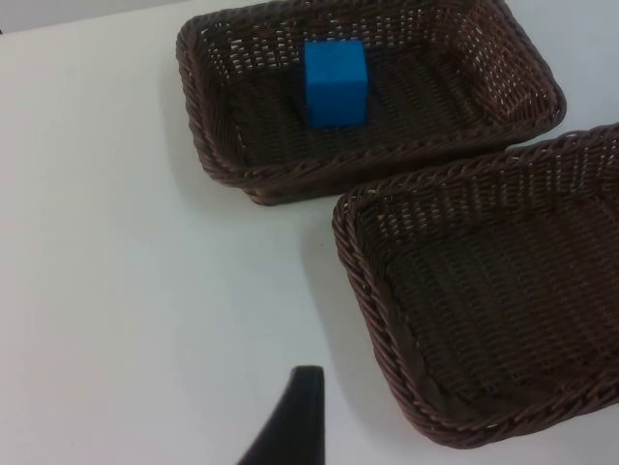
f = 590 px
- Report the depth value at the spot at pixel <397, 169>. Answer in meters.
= 0.455
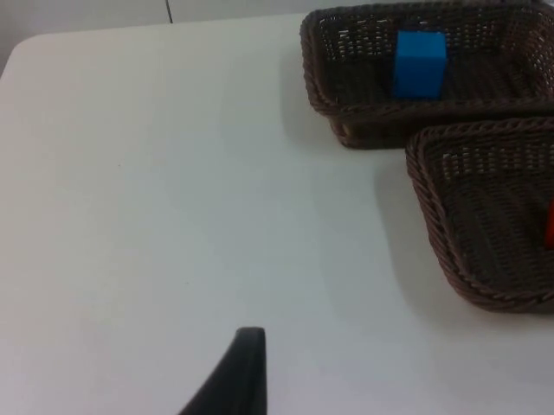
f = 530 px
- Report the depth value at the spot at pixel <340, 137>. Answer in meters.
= 0.557
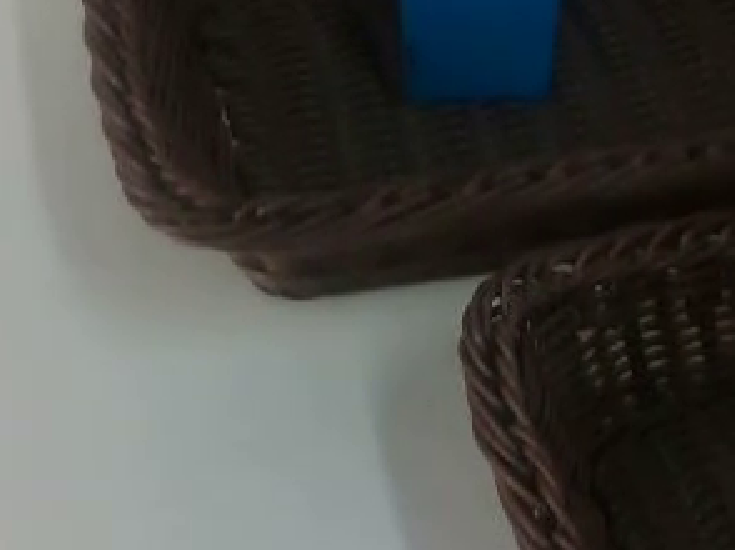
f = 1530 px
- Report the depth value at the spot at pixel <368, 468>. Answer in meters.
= 0.460
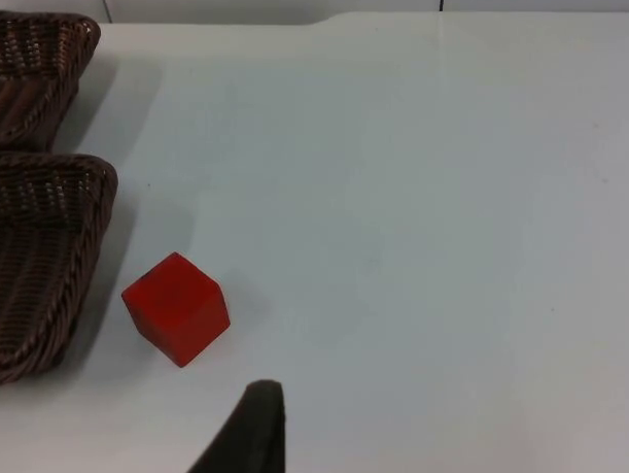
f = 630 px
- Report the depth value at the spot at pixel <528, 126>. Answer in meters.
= 0.592
